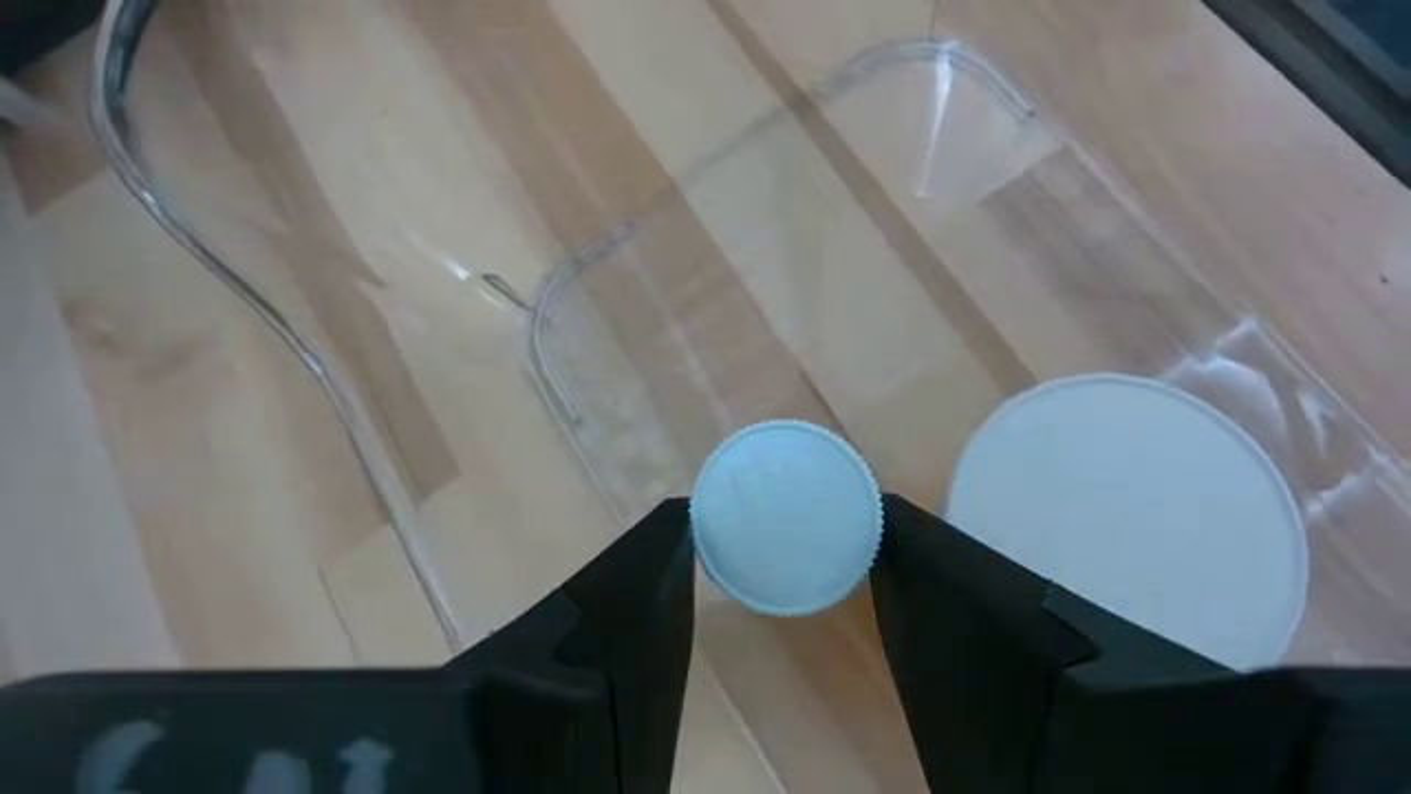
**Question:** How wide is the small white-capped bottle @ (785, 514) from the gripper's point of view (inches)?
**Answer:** 1.0 inches

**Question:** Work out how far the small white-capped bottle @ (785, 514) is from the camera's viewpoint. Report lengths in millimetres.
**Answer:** 92 millimetres

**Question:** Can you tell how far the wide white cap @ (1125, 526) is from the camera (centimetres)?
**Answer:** 13.5 centimetres

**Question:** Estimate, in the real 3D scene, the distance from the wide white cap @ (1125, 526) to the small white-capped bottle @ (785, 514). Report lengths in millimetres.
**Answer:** 82 millimetres

